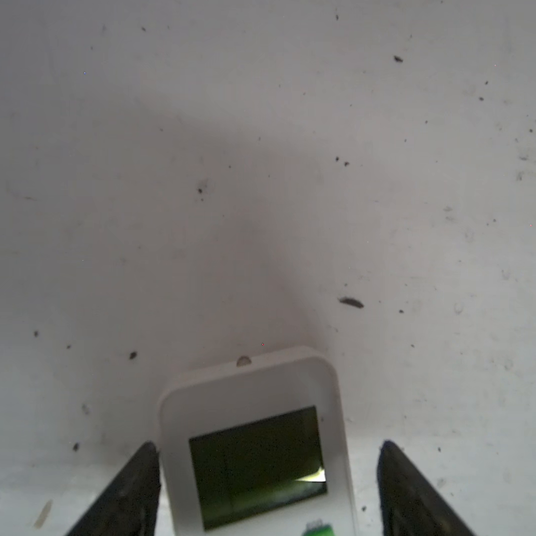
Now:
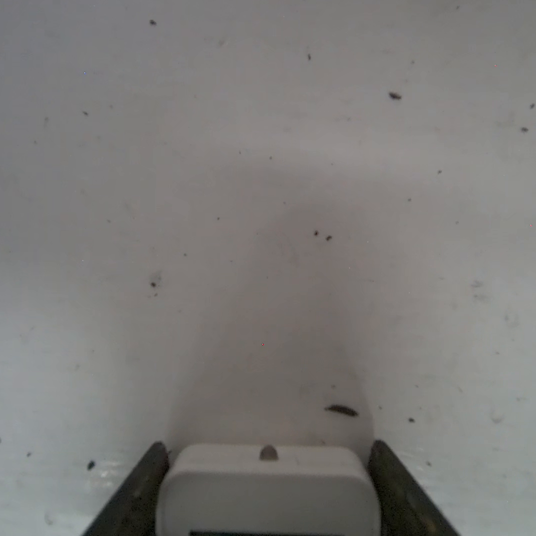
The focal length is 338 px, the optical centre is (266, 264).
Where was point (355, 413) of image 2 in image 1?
[362, 306]
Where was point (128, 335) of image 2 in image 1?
[175, 234]
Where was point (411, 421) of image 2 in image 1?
[401, 312]
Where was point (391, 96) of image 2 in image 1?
[396, 59]
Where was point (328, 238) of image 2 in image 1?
[346, 164]
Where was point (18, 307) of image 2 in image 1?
[65, 202]
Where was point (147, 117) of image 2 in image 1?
[201, 42]
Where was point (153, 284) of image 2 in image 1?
[200, 191]
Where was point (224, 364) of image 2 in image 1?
[259, 264]
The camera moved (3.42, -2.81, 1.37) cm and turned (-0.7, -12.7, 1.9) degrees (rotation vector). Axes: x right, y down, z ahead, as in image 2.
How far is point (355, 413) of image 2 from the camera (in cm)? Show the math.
Match in image 1: (362, 306)
Lens distortion: small, but non-square pixels can throw off triangulation
Estimated depth ≈ 9.6 cm
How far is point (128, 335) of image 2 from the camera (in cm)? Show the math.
Match in image 1: (175, 234)
Lens distortion: small
Without the rotation = (175, 234) rotated by (0.7, 12.7, -1.9) degrees = (251, 233)
Shift in x = 251 - 128 = 123 px
Pixels from centre = 251 - 266 = -15 px
Depth = (focal length · move right - pixels from centre · move ahead) / shift = (338 · 3.42 - (-15) · 1.37) / 123 = (1155.96 - (-20.55)) / 123 = 1176.51 / 123 = 9.6 cm
